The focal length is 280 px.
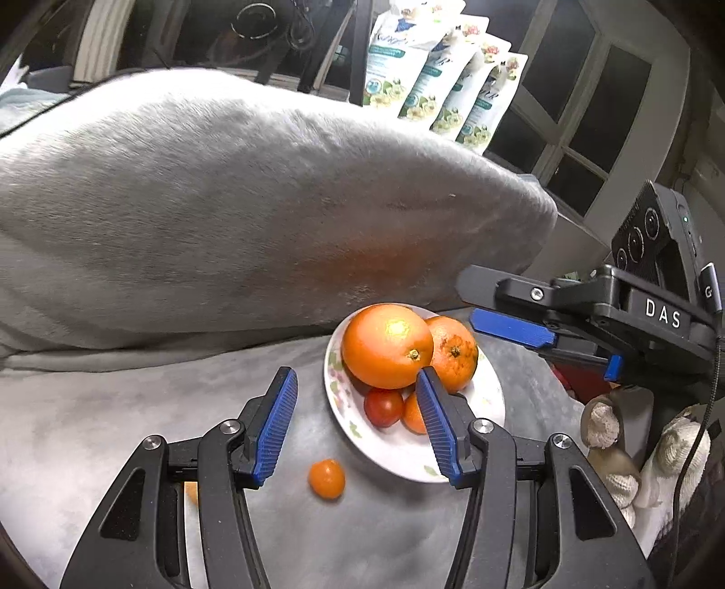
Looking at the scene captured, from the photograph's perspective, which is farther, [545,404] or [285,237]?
[545,404]

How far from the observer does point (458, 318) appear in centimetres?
35.9

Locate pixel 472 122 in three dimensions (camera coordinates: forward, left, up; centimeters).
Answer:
(38.4, -20.2, 31.3)

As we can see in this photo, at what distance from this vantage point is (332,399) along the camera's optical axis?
0.20 m

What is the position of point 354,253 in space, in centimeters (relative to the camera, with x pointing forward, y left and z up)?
(21.4, 0.2, 3.7)

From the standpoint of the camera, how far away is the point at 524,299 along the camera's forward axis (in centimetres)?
11.4

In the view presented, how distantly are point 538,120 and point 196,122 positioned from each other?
70.74 inches

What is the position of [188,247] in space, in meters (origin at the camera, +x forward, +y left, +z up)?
(0.137, 0.097, 0.031)

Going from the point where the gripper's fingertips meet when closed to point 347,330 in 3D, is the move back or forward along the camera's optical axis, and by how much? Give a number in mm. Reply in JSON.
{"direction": "forward", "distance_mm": 82}

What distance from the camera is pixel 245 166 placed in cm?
12.5

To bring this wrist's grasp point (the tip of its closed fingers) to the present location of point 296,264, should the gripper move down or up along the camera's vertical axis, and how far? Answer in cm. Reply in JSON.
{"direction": "up", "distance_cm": 6.0}

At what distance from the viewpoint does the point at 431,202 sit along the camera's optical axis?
0.22 meters

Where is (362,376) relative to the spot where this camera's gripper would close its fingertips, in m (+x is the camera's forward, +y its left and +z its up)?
(0.068, -0.004, -0.020)

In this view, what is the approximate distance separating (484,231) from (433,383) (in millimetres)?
245

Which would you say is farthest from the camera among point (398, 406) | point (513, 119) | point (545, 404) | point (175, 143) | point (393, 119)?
point (513, 119)

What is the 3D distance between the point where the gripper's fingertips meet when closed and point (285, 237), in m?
0.09

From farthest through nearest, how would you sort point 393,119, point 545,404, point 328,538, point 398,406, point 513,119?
1. point 513,119
2. point 545,404
3. point 398,406
4. point 393,119
5. point 328,538

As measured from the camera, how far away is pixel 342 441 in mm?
196

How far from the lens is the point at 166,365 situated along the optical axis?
0.18 metres

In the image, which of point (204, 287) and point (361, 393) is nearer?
point (204, 287)

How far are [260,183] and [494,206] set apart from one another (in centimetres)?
24.4

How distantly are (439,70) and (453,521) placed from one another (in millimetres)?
535

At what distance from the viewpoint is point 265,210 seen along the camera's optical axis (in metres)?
0.15

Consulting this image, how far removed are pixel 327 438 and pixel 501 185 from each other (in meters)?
0.29

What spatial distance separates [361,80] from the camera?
199mm

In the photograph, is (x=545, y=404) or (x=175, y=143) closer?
(x=175, y=143)

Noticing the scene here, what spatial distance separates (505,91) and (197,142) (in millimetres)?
494
